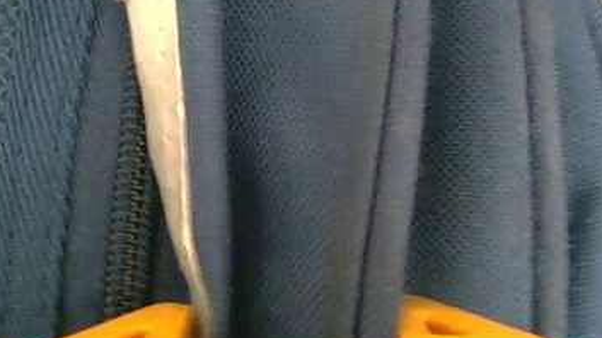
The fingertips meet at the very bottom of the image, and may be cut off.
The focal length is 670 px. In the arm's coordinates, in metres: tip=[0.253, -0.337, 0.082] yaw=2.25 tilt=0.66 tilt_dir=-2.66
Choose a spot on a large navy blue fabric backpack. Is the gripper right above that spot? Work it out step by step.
Large navy blue fabric backpack: at (469, 108)
Going straight down, the gripper lands at: (289, 336)
Error right in the image ≈ 0.024 m
Error up in the image ≈ 0.032 m
Image right, in the arm's axes = (cos(yaw), sin(yaw)) = (cos(2.25), sin(2.25)) = (-0.628, 0.778)
Image up, in the arm's axes = (-sin(yaw), cos(yaw)) = (-0.778, -0.628)
Move = error right × image right + error up × image up = 0.024 × (-0.628, 0.778) + 0.032 × (-0.778, -0.628) = (-0.040, -0.001) m
Goal = tip + move = (0.253, -0.337) + (-0.040, -0.001) = (0.213, -0.338) m
Distance to move = √((-0.040)² + (-0.001)²) = 0.040 m
Lined up (within 0.02 m)? 0.040 ≥ 0.02, so no
